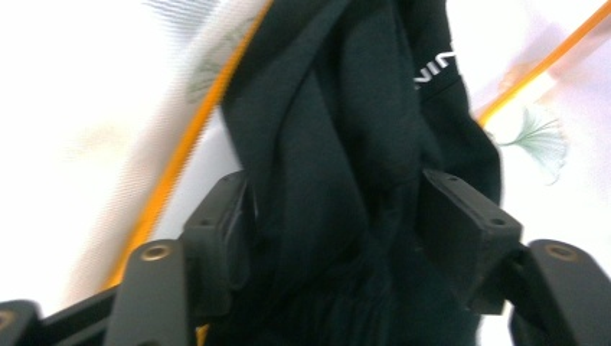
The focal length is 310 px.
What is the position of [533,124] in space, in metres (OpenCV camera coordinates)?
(0.138, -0.030, 0.188)

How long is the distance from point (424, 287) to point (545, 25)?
8.77 inches

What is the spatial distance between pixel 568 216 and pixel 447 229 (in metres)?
0.14

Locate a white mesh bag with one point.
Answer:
[87, 129]

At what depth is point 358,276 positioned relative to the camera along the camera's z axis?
105 millimetres

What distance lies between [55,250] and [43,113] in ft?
0.18

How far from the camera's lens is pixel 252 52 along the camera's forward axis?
0.300 ft

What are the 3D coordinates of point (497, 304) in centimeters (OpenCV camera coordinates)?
(4.6, 3.2, 7.5)

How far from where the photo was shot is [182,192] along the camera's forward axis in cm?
12.8

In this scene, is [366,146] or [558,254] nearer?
[558,254]

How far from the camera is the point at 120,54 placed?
0.14 meters

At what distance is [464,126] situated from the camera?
0.444 feet

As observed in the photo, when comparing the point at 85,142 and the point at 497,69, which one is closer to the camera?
the point at 85,142

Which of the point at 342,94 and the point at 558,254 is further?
the point at 342,94

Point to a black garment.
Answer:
(339,144)

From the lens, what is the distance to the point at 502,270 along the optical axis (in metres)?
0.07

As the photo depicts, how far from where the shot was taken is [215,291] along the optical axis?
69mm

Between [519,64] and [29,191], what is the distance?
0.880 feet

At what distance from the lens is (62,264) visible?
0.11 meters
